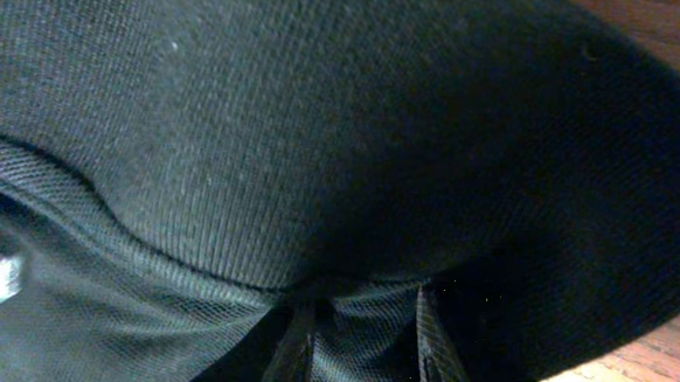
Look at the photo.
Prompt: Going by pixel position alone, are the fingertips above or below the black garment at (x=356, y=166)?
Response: Below.

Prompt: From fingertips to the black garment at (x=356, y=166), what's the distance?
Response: 3.7 centimeters.

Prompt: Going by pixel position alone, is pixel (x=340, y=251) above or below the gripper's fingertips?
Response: Above.

